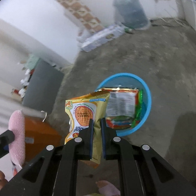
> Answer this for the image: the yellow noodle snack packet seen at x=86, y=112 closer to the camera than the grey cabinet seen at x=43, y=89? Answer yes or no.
yes
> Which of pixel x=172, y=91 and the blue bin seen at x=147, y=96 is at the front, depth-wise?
I'd say the blue bin seen at x=147, y=96.
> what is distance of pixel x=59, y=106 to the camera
37.7 inches.
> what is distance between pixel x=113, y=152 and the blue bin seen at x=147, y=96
About 9.0 inches, straight-line.
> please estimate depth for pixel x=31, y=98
Looks like 31.5 inches.
